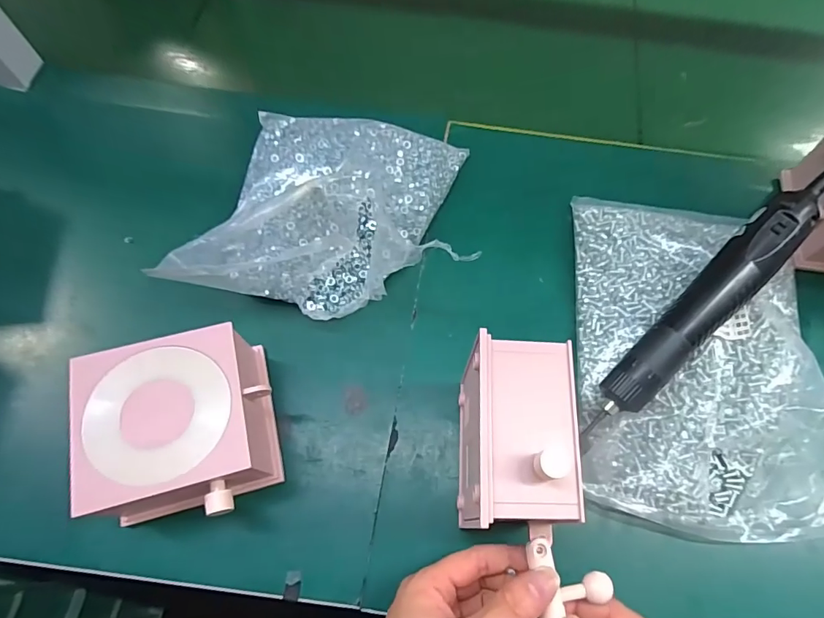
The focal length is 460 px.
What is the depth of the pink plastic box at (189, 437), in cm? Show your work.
Edge pixels: (69, 424), (276, 424)
True size: about 14.1 cm
Size in the image = 276 - 69 = 207 px
Distance = focal length * true size / size in the image = 460 * 14.1 / 207 = 31.3 cm
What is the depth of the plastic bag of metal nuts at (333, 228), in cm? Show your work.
Edge pixels: (145, 272), (467, 151)
True size: about 28.3 cm
Size in the image = sqrt((467 - 145)^2 + (272 - 151)^2) = 344 px
Distance = focal length * true size / size in the image = 460 * 28.3 / 344 = 37.8 cm
